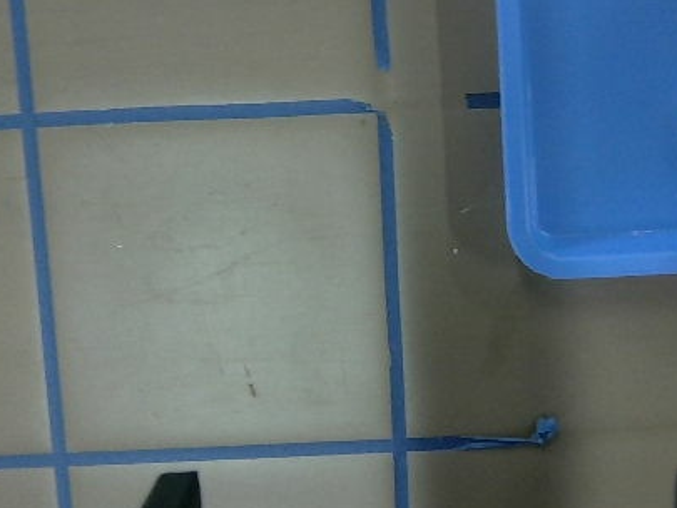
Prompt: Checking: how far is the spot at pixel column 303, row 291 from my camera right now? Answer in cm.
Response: 54.0

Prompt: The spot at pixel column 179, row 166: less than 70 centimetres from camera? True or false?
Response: true

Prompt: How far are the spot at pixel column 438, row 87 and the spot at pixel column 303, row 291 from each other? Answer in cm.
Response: 16.7

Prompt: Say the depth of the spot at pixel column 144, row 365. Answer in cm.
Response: 56.0

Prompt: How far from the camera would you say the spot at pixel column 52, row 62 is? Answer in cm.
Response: 53.5

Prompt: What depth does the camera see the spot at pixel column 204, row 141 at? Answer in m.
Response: 0.531

